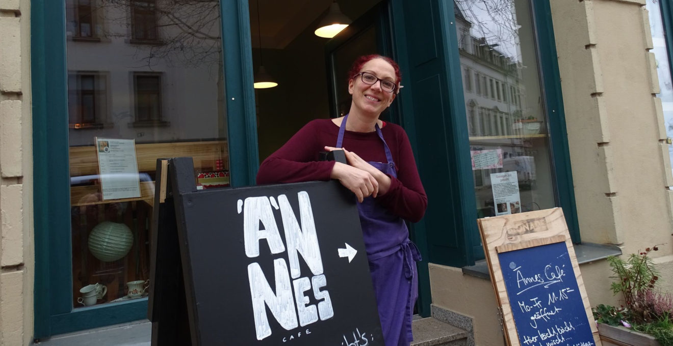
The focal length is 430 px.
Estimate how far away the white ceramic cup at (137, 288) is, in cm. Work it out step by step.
Edge pixels: (127, 287), (148, 287)
Real size ~ 12.9 cm
Size in the image = 148 - 127 = 21 px
Depth = focal length * real size / size in the image = 430 * 12.9 / 21 = 264.1 cm
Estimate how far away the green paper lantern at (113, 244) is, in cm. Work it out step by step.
Edge pixels: (87, 241), (133, 241)
Real size ~ 27.5 cm
Size in the image = 133 - 87 = 46 px
Depth = focal length * real size / size in the image = 430 * 27.5 / 46 = 257.1 cm
